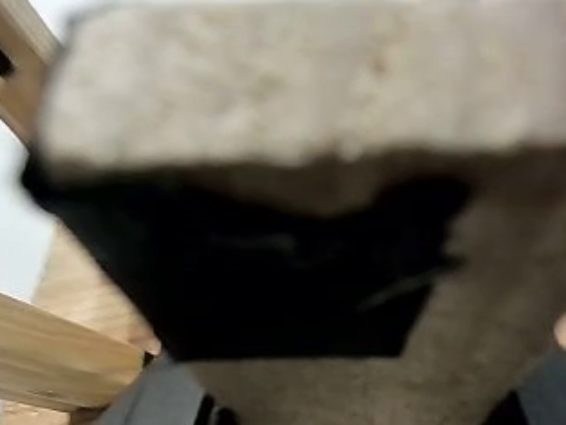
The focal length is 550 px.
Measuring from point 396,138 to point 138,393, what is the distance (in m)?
0.052

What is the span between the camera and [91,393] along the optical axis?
0.216m

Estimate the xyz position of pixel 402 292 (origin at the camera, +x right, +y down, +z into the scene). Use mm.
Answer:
(9, 6, 41)

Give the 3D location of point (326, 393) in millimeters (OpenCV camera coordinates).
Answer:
(5, 20, 58)

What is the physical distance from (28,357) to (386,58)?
18.3 centimetres

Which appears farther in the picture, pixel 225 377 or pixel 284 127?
pixel 225 377

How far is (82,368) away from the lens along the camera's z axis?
0.661 ft

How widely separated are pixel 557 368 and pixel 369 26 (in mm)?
53

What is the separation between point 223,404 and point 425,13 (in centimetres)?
4.5

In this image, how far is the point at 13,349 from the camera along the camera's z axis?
0.180 m

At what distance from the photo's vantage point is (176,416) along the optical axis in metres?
0.064

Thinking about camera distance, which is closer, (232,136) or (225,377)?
(232,136)

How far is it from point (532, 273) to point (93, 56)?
0.110 feet

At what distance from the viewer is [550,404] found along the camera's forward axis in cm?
6.0

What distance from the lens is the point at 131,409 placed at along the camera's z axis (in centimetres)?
6.7

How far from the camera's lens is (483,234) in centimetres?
3.6

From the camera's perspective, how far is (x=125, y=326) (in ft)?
0.857

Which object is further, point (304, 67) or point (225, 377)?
point (225, 377)

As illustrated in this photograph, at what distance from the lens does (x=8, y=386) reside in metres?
0.196

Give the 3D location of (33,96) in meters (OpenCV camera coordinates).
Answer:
(-0.103, -0.047, 0.246)
